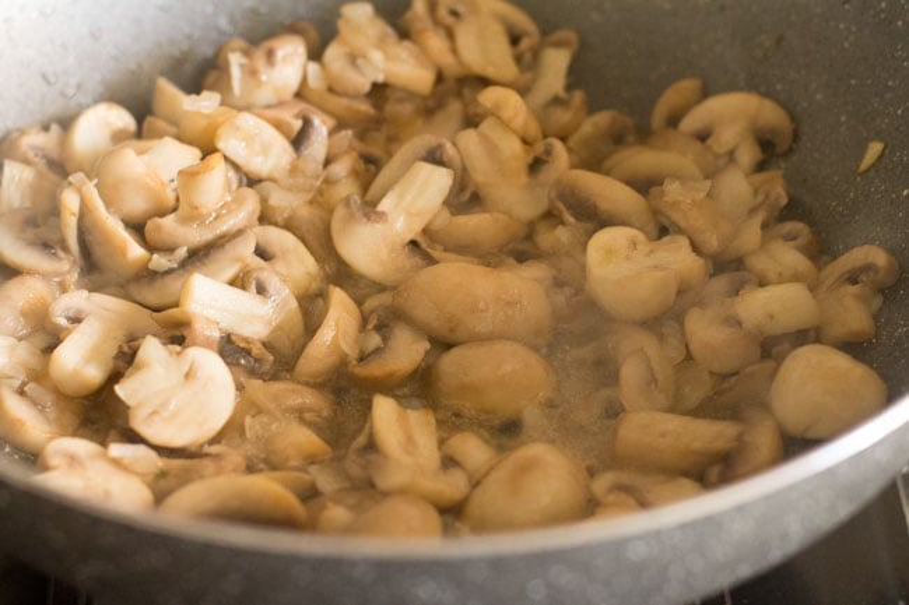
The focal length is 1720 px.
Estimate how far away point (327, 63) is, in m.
0.498
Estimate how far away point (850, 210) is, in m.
0.471
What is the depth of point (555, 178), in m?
0.473
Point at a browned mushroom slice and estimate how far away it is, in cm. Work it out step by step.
Location: (196, 263)
Edges: (133, 298), (255, 243)
Apparent size = √((255 - 133)² + (298 - 243)²) = 134 px
Physical size ≈ 3.4 cm
Distance from the camera = focal length × physical size / apparent size = 1720 × 3.4 / 134 = 43.6 cm
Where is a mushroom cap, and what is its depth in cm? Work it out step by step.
Location: (474, 305)
Edges: (395, 294), (551, 315)
Apparent size = √((551 - 395)² + (315 - 294)²) = 157 px
Physical size ≈ 4.0 cm
Distance from the camera = focal length × physical size / apparent size = 1720 × 4.0 / 157 = 43.8 cm
